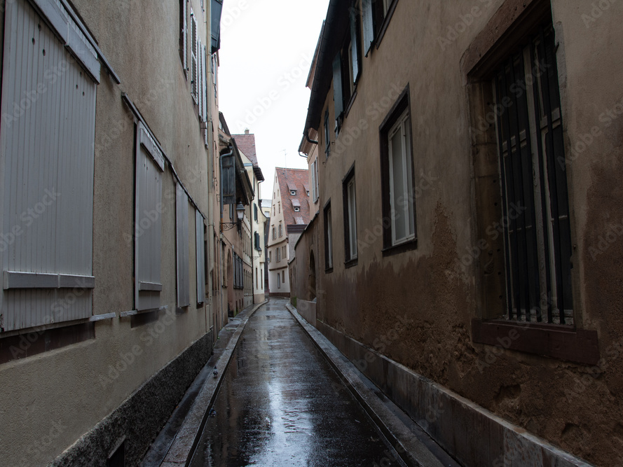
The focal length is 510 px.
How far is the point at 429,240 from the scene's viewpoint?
507cm

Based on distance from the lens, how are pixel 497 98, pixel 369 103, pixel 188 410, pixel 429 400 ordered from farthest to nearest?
pixel 369 103 > pixel 188 410 > pixel 429 400 > pixel 497 98

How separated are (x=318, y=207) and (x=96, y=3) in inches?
557

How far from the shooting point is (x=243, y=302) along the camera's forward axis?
92.8 feet

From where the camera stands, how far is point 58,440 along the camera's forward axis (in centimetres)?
269

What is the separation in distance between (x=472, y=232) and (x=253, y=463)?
8.70 feet

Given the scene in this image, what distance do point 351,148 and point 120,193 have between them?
6093 millimetres

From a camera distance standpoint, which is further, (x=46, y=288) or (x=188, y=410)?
(x=188, y=410)

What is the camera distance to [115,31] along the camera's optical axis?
408cm

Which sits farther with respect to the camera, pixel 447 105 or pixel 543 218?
pixel 447 105

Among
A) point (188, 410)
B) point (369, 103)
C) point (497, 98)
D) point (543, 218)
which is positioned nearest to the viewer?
point (543, 218)

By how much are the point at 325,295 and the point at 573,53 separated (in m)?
11.2

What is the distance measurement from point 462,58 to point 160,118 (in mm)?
3537

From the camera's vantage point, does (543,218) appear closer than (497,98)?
Yes

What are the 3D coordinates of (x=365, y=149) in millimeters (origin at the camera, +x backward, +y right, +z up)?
(-8312, 879, 1368)

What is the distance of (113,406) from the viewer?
12.0 ft

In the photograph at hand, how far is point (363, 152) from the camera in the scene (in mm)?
8484

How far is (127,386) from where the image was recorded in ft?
13.3

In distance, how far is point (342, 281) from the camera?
10939mm

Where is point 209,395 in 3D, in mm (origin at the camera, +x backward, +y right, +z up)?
(-6631, -1323, -2095)

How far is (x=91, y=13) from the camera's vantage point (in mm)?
3447

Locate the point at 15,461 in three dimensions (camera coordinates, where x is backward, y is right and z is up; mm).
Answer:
(-2252, -1297, -997)

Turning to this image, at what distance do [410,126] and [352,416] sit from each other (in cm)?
334
